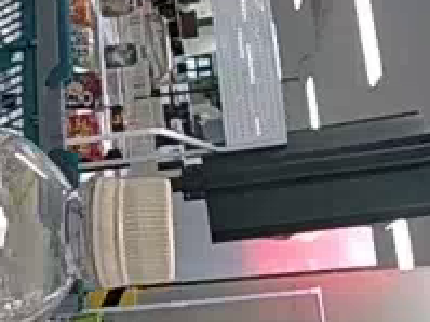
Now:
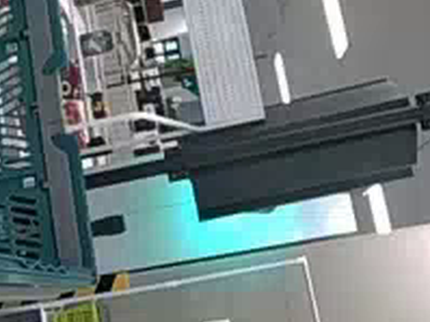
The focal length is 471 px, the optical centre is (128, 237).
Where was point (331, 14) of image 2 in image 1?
[367, 41]
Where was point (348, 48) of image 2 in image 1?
[383, 78]
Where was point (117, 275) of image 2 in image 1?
[126, 290]
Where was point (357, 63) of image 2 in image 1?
[391, 94]
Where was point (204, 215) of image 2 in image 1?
[217, 237]
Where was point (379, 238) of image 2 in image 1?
[399, 275]
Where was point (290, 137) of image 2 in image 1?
[312, 165]
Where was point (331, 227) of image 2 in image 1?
[351, 260]
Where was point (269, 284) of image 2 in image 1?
[280, 312]
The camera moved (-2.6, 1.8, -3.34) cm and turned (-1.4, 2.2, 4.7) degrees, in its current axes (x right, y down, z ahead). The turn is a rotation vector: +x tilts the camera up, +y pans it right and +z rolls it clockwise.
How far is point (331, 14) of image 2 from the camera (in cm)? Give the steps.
Same point in image 1: (367, 41)
Lens distortion: small
Corrected for the turn = (367, 41) rotated by (1.4, -2.2, -4.7) degrees = (330, 13)
Shift in x = 330 − 331 = -1 px, too small to triangulate
Estimated depth ≈ 417.7 cm
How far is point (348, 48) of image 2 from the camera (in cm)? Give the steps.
Same point in image 1: (383, 78)
Lens distortion: small
Corrected for the turn = (383, 78) rotated by (1.4, -2.2, -4.7) degrees = (348, 49)
Shift in y = 49 − 48 = 1 px, too small to triangulate
Estimated depth ≈ 395.3 cm
